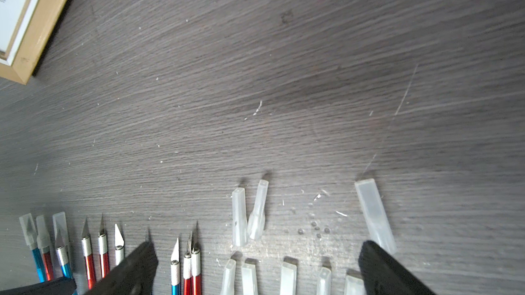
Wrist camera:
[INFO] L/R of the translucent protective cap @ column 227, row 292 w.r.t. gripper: left
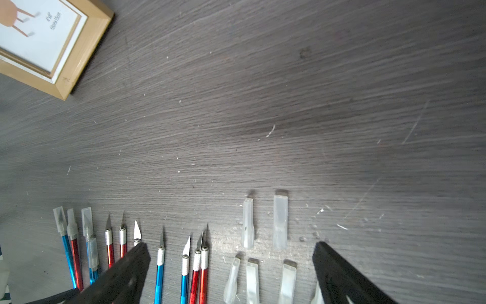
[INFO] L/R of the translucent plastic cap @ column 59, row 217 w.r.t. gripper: left
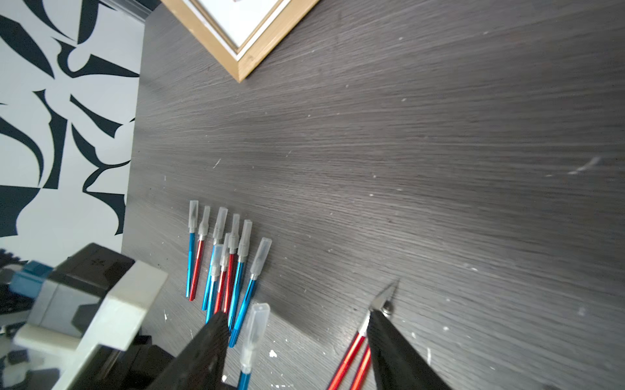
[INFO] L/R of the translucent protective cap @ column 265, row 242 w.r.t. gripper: left
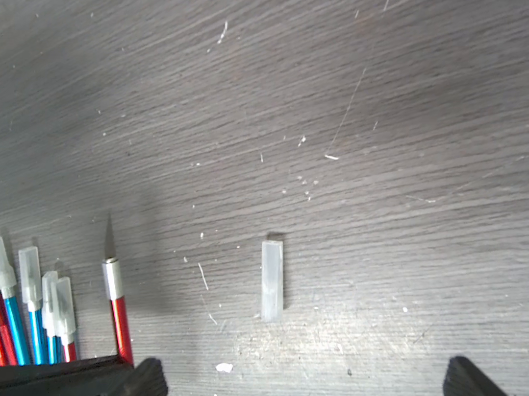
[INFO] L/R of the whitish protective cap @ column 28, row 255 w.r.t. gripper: left
